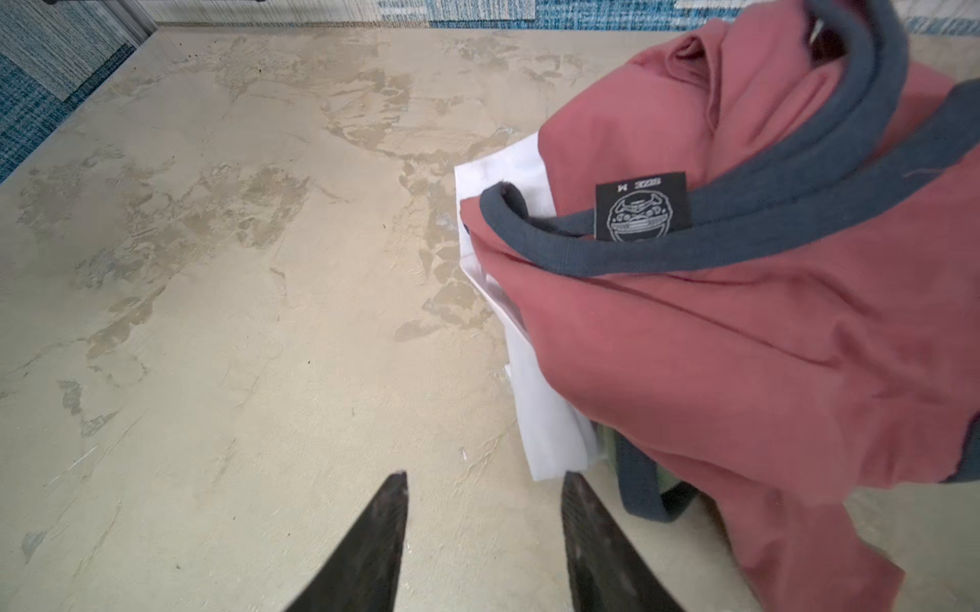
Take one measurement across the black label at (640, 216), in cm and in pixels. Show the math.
Actual size ≈ 2.9 cm
Opposite edges: (636, 178), (644, 239)
Size in pixels = sqrt((644 - 636)^2 + (239 - 178)^2) = 62 px
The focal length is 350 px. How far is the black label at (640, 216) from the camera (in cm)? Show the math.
Distance = focal length * actual size / size in pixels = 350 * 2.9 / 62 = 16.4 cm
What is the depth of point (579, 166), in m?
0.196
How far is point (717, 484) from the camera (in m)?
0.130
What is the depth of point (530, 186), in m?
0.254
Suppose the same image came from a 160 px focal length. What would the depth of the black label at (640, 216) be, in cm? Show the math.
Distance = focal length * actual size / size in pixels = 160 * 2.9 / 62 = 7.5 cm
